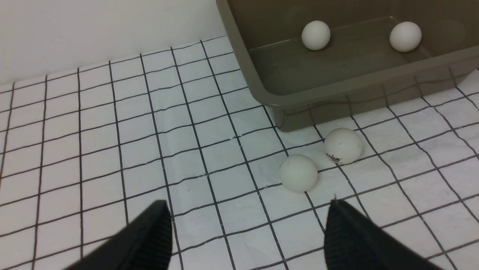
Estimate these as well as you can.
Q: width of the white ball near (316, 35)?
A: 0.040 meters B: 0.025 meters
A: A
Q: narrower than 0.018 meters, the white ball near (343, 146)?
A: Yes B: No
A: B
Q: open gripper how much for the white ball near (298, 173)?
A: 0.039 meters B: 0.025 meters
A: A
